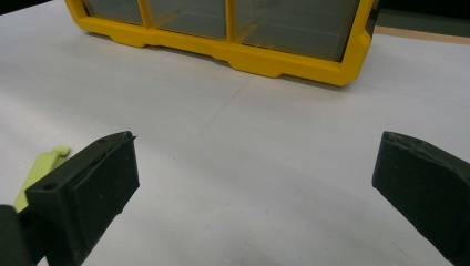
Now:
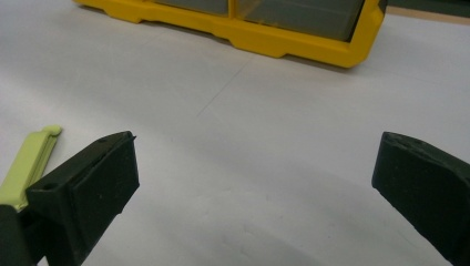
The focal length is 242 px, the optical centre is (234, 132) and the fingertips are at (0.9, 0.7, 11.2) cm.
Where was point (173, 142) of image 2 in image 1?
[175, 160]
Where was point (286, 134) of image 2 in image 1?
[284, 150]
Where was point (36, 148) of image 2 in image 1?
[47, 167]
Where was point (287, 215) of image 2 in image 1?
[286, 228]
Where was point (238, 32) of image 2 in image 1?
[236, 55]
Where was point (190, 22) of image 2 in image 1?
[191, 46]
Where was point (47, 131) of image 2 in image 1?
[56, 151]
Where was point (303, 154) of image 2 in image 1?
[300, 168]
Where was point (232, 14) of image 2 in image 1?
[230, 38]
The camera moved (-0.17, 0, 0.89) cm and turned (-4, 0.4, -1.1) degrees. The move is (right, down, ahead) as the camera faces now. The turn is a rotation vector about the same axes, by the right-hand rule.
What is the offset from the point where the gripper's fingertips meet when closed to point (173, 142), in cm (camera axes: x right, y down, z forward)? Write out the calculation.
Match in image 1: (175, 160)
Lens distortion: small
With the camera's turn undone = (175, 160) rotated by (4, -0.4, 1.1) degrees = (173, 142)
Disparity in x = 173 − 173 = 0 px, too small to triangulate
Estimated depth ≈ 17.4 cm
Right of the camera = (x − centre x) × depth ÷ focal length = (173 − 234) × 17.4 ÷ 242 = -4.4 cm
Down from the camera = (y − centre y) × depth ÷ focal length = (142 − 132) × 17.4 ÷ 242 = 0.7 cm
Offset = (right, down, depth) − fingertips = (-4.4, 0.7, 17.4) − (0.9, 0.7, 11.2) = (-5.3, 0.0, 6.2) cm
Between the fingers? no
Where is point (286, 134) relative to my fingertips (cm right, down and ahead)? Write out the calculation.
Match in image 1: (284, 150)
Lens distortion: small
With the camera's turn undone = (284, 150) rotated by (4, -0.4, 1.1) degrees = (282, 134)
Disparity in x = 282 − 286 = -4 px, too small to triangulate
Estimated depth ≈ 17.8 cm
Right of the camera = (x − centre x) × depth ÷ focal length = (286 − 234) × 17.8 ÷ 242 = 3.8 cm
Down from the camera = (y − centre y) × depth ÷ focal length = (134 − 132) × 17.8 ÷ 242 = 0.1 cm
Offset = (right, down, depth) − fingertips = (3.8, 0.1, 17.8) − (0.9, 0.7, 11.2) = (2.9, -0.6, 6.6) cm
Between the fingers? no
